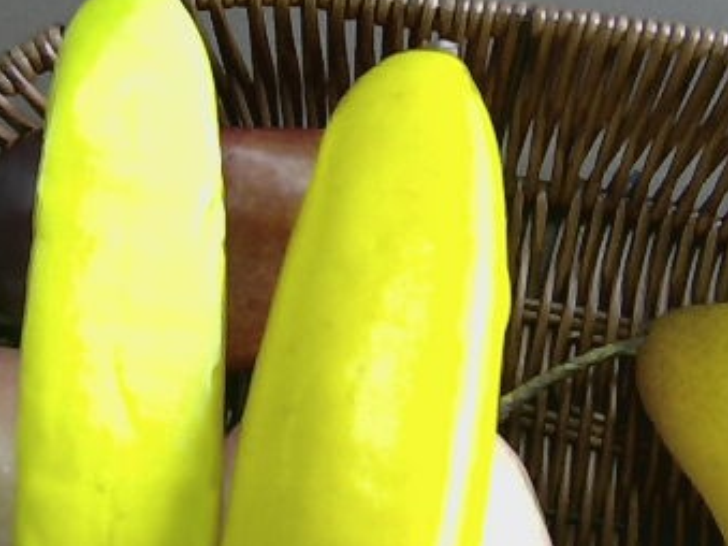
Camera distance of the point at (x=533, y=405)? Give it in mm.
250 millimetres
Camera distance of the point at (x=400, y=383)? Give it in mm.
152 millimetres
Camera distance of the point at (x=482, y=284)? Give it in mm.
163 millimetres
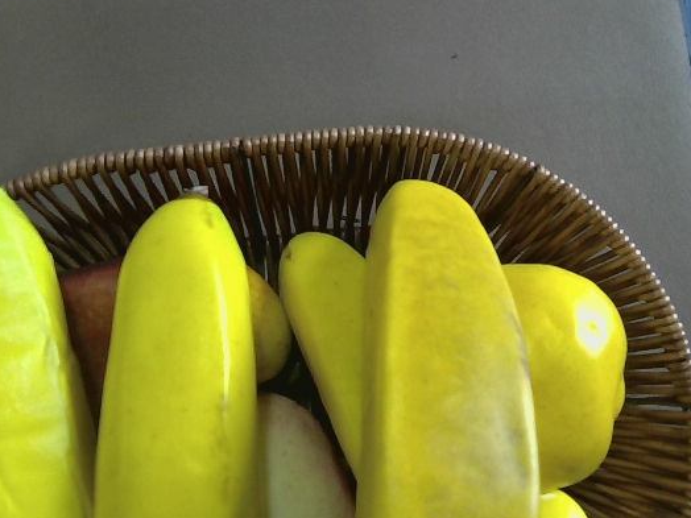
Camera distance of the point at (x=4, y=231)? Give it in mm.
178 millimetres
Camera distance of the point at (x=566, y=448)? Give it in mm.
189 millimetres
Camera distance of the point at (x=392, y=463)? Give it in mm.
129 millimetres
